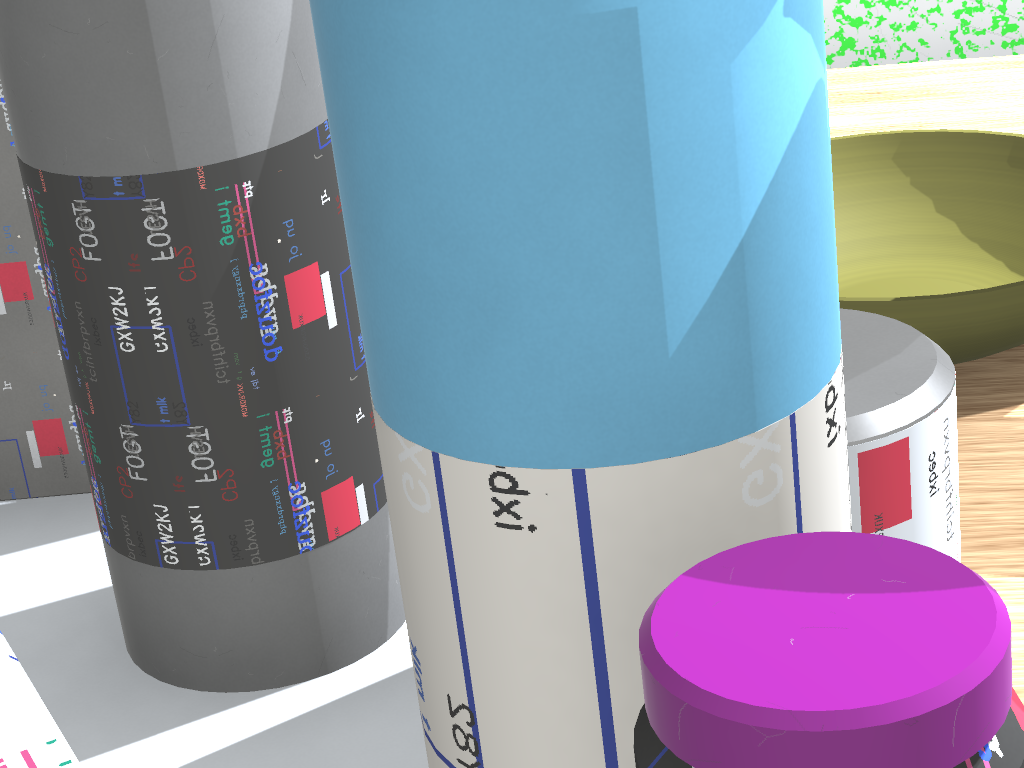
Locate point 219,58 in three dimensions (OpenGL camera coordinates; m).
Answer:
(-0.073, 0.081, -0.523)

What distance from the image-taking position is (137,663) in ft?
2.009

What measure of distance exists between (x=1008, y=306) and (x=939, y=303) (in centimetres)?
2.4

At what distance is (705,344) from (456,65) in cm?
6.2

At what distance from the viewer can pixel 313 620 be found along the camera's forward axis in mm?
589

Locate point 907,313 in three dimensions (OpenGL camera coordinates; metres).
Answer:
(0.129, 0.023, -0.684)

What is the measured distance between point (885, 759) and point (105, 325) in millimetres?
314

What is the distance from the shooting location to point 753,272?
13.64 inches

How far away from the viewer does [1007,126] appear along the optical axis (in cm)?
96.9

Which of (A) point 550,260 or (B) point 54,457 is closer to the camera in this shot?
(A) point 550,260

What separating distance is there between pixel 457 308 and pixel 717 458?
0.168ft

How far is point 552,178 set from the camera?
33.1cm

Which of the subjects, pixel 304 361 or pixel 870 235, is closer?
pixel 304 361

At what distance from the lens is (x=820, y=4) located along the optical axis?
352 millimetres

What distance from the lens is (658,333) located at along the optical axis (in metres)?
0.343

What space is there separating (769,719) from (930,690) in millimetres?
23

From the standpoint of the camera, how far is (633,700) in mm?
371

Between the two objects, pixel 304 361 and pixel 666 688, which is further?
pixel 304 361

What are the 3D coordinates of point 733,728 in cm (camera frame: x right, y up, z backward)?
(3.1, -4.8, -29.4)

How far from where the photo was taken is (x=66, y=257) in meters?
0.551

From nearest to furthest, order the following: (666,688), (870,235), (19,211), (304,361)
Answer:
(666,688), (304,361), (19,211), (870,235)

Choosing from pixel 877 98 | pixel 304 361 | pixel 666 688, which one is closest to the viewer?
pixel 666 688

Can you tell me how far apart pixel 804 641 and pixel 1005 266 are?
51.9 cm
